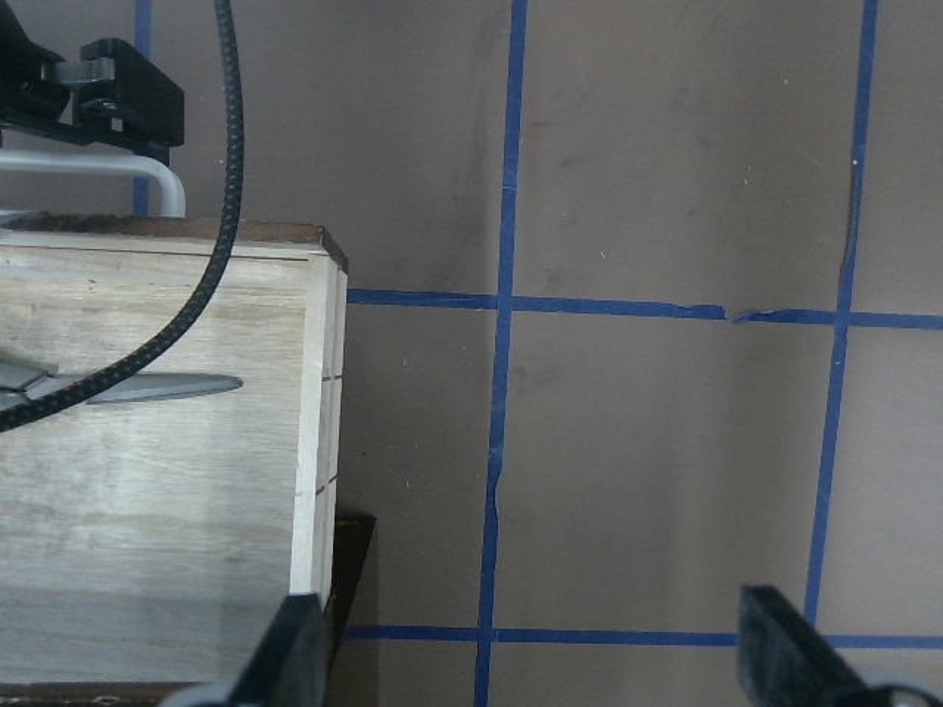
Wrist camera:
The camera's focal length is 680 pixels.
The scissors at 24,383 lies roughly 29.6 centimeters from the fingertips.
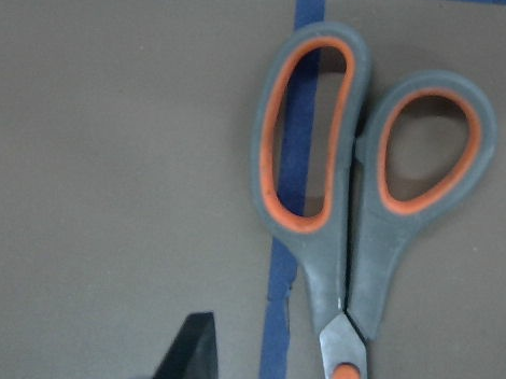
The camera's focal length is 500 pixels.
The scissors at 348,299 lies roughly 1.2 centimeters from the fingertips.
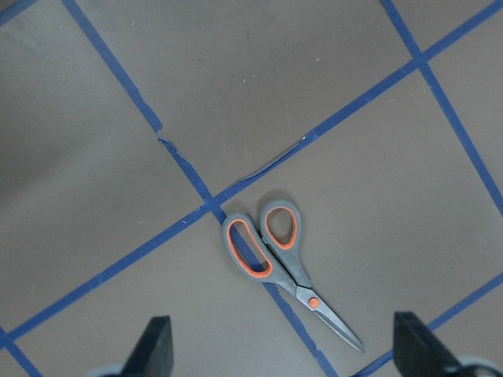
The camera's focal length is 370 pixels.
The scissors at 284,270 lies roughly 19.2 centimeters from the fingertips.
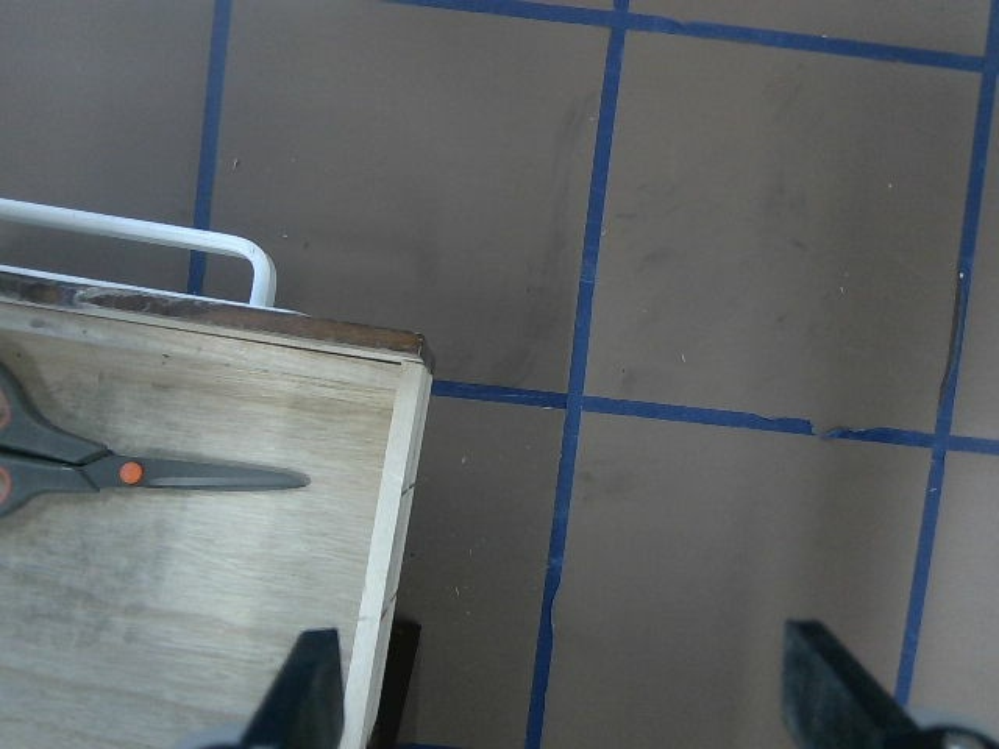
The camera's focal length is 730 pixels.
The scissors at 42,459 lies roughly 28.9 centimeters from the fingertips.
